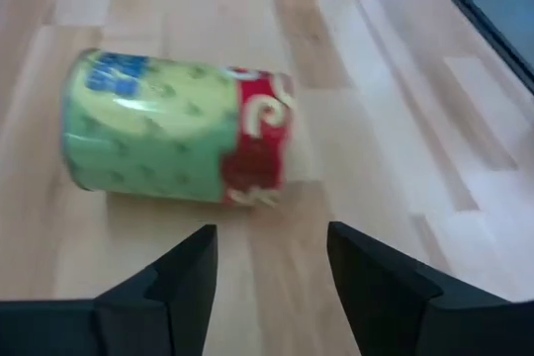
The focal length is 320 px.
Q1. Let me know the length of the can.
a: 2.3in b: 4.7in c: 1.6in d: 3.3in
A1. d

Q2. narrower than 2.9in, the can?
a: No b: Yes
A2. b

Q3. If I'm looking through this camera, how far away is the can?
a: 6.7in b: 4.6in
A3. b

